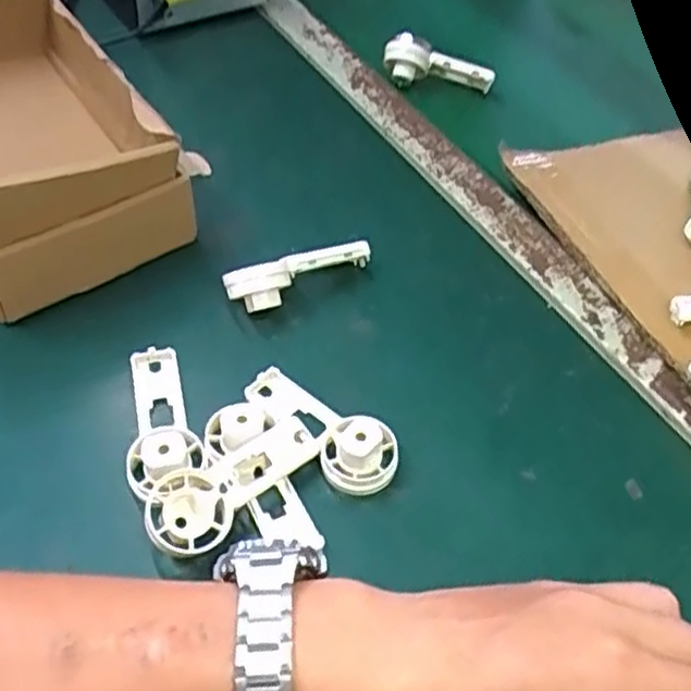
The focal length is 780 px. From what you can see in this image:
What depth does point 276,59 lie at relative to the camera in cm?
67.3

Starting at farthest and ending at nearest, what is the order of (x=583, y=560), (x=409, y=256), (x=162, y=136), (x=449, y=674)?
(x=409, y=256) > (x=162, y=136) > (x=583, y=560) > (x=449, y=674)

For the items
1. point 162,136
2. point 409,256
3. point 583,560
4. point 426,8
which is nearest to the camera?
point 583,560

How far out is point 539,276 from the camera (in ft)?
1.697

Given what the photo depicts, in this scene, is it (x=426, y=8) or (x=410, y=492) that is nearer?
(x=410, y=492)

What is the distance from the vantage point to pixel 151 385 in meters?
0.442

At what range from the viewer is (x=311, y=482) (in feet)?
1.338

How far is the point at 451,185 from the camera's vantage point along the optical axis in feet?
1.886

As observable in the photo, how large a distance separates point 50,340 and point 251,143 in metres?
0.233

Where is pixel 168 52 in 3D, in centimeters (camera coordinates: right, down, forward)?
(-14.9, -24.6, 66.2)

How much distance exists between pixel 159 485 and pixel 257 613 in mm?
96

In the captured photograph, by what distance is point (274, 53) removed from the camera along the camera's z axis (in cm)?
67.7

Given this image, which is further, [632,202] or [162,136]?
[632,202]

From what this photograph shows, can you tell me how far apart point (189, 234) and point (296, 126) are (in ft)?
0.574

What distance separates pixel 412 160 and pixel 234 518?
12.99 inches

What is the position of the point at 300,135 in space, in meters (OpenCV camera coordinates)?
(-0.035, -0.167, 0.625)

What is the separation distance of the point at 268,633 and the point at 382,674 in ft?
0.149

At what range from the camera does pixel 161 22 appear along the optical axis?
2.201ft

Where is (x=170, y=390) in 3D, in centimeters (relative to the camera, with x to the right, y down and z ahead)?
(-9.8, 2.5, 43.9)

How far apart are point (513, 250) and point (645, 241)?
92 millimetres

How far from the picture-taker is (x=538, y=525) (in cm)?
40.3

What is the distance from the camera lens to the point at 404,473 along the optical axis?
417mm

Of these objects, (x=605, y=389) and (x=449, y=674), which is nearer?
(x=449, y=674)
